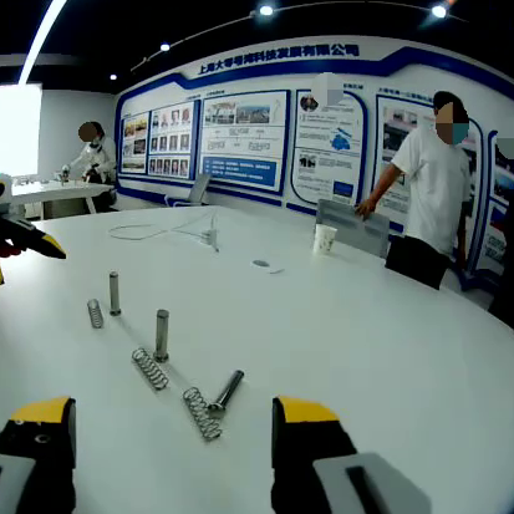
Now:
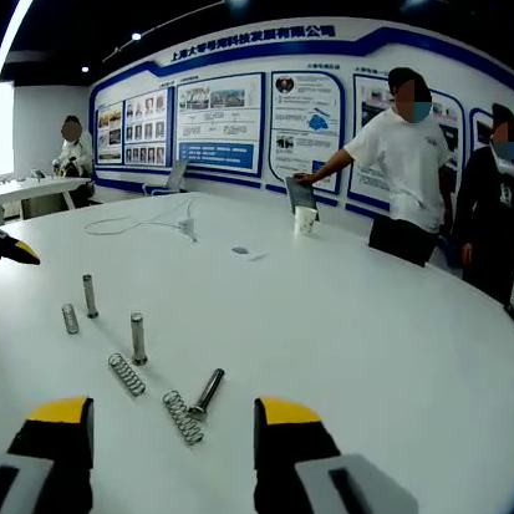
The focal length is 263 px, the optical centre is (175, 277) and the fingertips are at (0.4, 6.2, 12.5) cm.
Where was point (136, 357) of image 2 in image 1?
[157, 354]
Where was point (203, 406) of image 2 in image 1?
[222, 404]
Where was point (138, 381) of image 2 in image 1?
[162, 376]
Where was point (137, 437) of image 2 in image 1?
[156, 430]
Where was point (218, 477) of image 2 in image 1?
[233, 474]
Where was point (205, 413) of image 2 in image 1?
[224, 411]
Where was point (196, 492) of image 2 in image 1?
[211, 487]
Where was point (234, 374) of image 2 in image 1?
[251, 377]
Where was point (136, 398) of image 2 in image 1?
[158, 393]
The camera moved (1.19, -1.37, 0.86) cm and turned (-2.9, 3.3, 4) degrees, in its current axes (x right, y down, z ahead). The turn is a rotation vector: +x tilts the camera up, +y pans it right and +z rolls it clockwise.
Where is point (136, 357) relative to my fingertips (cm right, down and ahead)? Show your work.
In image 1: (157, 354)
Lens distortion: too large to triangulate
Depth by eye ≈ 26.0 cm
Right of the camera ≈ -4.0 cm
Down from the camera ≈ 8.2 cm
Offset = (right, down, depth) - fingertips = (-4.0, 8.2, 26.0) - (0.4, 6.2, 12.5) = (-4.4, 2.0, 13.5) cm
Between the fingers? no
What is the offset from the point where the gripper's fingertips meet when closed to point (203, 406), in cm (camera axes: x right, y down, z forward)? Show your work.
In image 1: (222, 404)
Lens distortion: large, but it has little effect on this depth
Without the rotation = (222, 404) rotated by (2.9, -3.3, -4) degrees = (214, 384)
Shift in y = 384 - 406 = -22 px
Pixels from centre = 384 - 277 = 107 px
Depth = (focal length × move down - pixels from centre × move ahead) / shift = (263 × (-1.37) - 107 × 0.86) / (-22) = (-360.31 - 92.02) / (-22) = -452.33 / (-22) = 20.6 cm
Right of the camera ≈ 2.4 cm
Down from the camera ≈ 11.1 cm
Offset = (right, down, depth) - fingertips = (2.4, 11.1, 20.6) - (0.4, 6.2, 12.5) = (2.0, 4.9, 8.1) cm
Between the fingers? no
